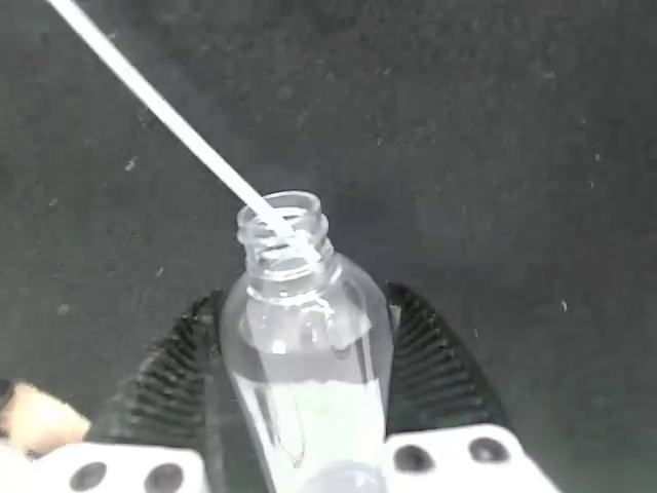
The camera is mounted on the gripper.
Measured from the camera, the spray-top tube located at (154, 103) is 4.8 in away.
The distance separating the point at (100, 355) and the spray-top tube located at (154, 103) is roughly 3.4 in.
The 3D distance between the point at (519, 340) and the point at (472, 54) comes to 3.7 in.
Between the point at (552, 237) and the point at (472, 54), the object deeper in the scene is the point at (552, 237).
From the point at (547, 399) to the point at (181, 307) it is 5.2 in.
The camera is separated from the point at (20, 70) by 4.7 in.
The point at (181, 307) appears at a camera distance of 5.9 in.
